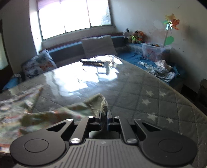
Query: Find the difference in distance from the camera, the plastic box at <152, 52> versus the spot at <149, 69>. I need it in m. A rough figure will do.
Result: 0.16 metres
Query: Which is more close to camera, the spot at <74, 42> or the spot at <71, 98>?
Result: the spot at <71, 98>
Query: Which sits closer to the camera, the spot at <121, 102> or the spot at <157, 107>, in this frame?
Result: the spot at <157, 107>
